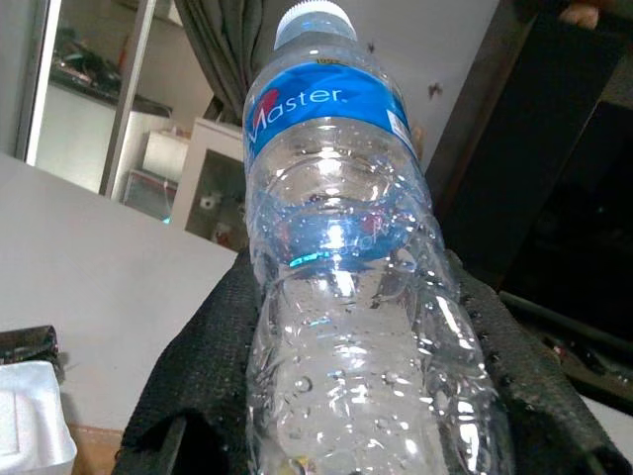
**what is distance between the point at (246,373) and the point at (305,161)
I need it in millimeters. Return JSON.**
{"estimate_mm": 49}

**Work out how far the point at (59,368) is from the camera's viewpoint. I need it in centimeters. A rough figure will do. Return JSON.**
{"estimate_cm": 35}

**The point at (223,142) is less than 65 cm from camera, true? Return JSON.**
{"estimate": false}

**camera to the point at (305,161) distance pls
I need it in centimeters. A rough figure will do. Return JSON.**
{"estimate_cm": 9}

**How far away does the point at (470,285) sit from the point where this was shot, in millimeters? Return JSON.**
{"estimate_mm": 79}

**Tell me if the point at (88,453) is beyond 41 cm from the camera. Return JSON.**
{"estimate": false}

